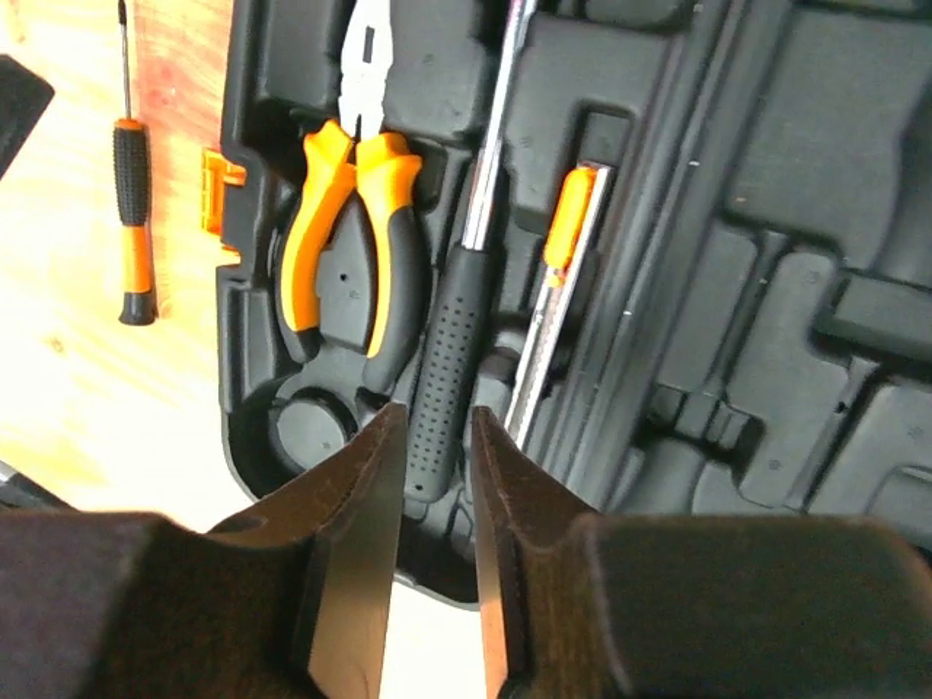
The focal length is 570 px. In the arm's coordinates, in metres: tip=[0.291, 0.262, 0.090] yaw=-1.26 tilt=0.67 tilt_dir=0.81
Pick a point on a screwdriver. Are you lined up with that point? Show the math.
Screwdriver: at (131, 137)
Going straight down, the gripper lands at: (493, 365)
Gap right in the image ≈ -0.170 m
Gap up in the image ≈ 0.079 m
Image right, in the arm's axes = (cos(yaw), sin(yaw)) = (cos(-1.26), sin(-1.26)) = (0.306, -0.952)
Image up, in the arm's axes = (-sin(yaw), cos(yaw)) = (0.952, 0.306)
Move = gap right * image right + gap up * image up = -0.170 * (0.306, -0.952) + 0.079 * (0.952, 0.306) = (0.023, 0.186) m
New position = tip + move = (0.291, 0.262) + (0.023, 0.186) = (0.314, 0.448) m
Distance to move = sqrt(0.023^2 + 0.186^2) = 0.187 m
Lined up (within 0.02 m)? 0.187 >= 0.02, so no
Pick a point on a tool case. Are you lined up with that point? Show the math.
Tool case: at (739, 372)
Going straight down, the gripper lands at: (493, 365)
Gap right in the image ≈ 0.076 m
Gap up in the image ≈ 0.007 m
Image right, in the arm's axes = (cos(yaw), sin(yaw)) = (cos(-1.26), sin(-1.26)) = (0.306, -0.952)
Image up, in the arm's axes = (-sin(yaw), cos(yaw)) = (0.952, 0.306)
Move = gap right * image right + gap up * image up = 0.076 * (0.306, -0.952) + 0.007 * (0.952, 0.306) = (0.030, -0.070) m
New position = tip + move = (0.291, 0.262) + (0.030, -0.070) = (0.321, 0.192) m
Distance to move = sqrt(0.030^2 + (-0.070)^2) = 0.076 m
Lined up (within 0.02 m)? 0.076 >= 0.02, so no
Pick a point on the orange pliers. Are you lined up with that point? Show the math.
Orange pliers: at (383, 174)
Going straight down, the gripper lands at: (493, 365)
Gap right in the image ≈ -0.037 m
Gap up in the image ≈ 0.062 m
Image right, in the arm's axes = (cos(yaw), sin(yaw)) = (cos(-1.26), sin(-1.26)) = (0.306, -0.952)
Image up, in the arm's axes = (-sin(yaw), cos(yaw)) = (0.952, 0.306)
Move = gap right * image right + gap up * image up = -0.037 * (0.306, -0.952) + 0.062 * (0.952, 0.306) = (0.048, 0.054) m
New position = tip + move = (0.291, 0.262) + (0.048, 0.054) = (0.339, 0.316) m
Distance to move = sqrt(0.048^2 + 0.054^2) = 0.072 m
Lined up (within 0.02 m)? 0.072 >= 0.02, so no
